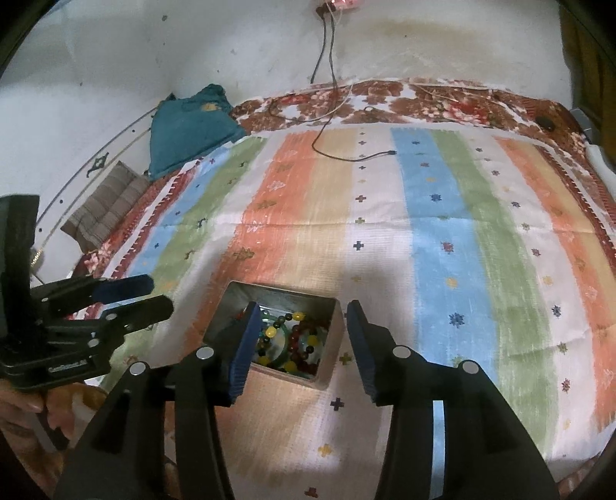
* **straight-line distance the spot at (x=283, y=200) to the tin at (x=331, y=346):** 0.32 m
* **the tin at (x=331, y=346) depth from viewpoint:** 0.23 m
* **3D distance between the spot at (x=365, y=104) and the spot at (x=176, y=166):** 0.72 m
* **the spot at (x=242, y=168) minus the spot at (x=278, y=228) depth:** 0.18 m
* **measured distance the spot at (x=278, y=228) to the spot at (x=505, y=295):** 0.39 m
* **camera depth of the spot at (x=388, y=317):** 0.27 m
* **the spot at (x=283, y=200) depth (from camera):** 0.47 m
